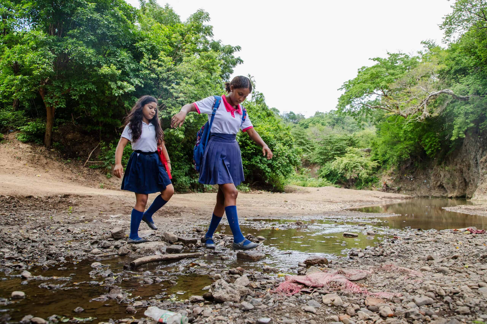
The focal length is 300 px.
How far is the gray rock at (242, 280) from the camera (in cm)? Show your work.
Opposite edges: (234, 282), (249, 282)
True span ≈ 12.1 cm
Span in the image = 249 - 234 = 15 px
Distance from the camera = focal length * true span / span in the image = 300 * 12.1 / 15 = 242.0 cm
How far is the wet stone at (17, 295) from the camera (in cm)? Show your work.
Opposite edges: (11, 294), (25, 294)
True span ≈ 9.3 cm
Span in the image = 25 - 11 = 14 px
Distance from the camera = focal length * true span / span in the image = 300 * 9.3 / 14 = 199.3 cm
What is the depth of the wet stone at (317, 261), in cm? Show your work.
Opposite edges: (303, 261), (327, 260)
True span ≈ 23.7 cm
Span in the image = sqrt((327 - 303)^2 + (261 - 260)^2) = 24 px
Distance from the camera = focal length * true span / span in the image = 300 * 23.7 / 24 = 296.2 cm
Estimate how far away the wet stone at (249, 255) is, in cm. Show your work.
Opposite edges: (236, 253), (264, 257)
True span ≈ 30.5 cm
Span in the image = sqrt((264 - 236)^2 + (257 - 253)^2) = 28 px
Distance from the camera = focal length * true span / span in the image = 300 * 30.5 / 28 = 326.8 cm
